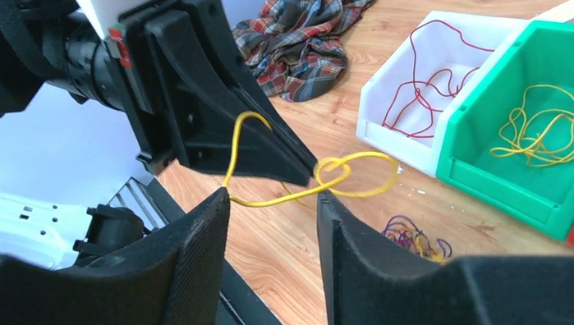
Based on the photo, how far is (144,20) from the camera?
17.0 centimetres

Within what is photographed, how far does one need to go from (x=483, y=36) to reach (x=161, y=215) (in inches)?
22.87

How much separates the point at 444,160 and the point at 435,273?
343 millimetres

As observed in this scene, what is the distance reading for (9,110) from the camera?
237 mm

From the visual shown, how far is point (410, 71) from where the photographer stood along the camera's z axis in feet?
1.449

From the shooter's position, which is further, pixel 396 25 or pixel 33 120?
pixel 33 120

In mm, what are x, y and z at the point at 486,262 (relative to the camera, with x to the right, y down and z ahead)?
(19, 10, 34)

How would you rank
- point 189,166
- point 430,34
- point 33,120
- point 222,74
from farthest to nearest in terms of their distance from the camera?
point 33,120 → point 430,34 → point 189,166 → point 222,74

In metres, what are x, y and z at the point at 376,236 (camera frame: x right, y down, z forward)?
(0.024, 0.020, 0.094)

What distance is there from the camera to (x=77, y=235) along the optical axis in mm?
414

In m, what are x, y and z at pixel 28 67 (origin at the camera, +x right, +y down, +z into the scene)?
(-0.165, -0.061, 0.222)

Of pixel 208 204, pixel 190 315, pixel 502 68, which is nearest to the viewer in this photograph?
pixel 190 315

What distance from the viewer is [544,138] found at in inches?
14.01

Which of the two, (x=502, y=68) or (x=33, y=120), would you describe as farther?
(x=33, y=120)

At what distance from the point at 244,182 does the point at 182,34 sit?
405mm

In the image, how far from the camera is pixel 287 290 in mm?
421

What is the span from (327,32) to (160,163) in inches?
18.57

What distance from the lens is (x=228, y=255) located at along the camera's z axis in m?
0.501

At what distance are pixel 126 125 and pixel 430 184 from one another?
60.7 cm

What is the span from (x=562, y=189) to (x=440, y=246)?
0.121 meters

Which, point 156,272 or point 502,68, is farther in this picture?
point 502,68

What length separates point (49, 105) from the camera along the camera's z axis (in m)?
0.637

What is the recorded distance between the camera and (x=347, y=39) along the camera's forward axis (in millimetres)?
636
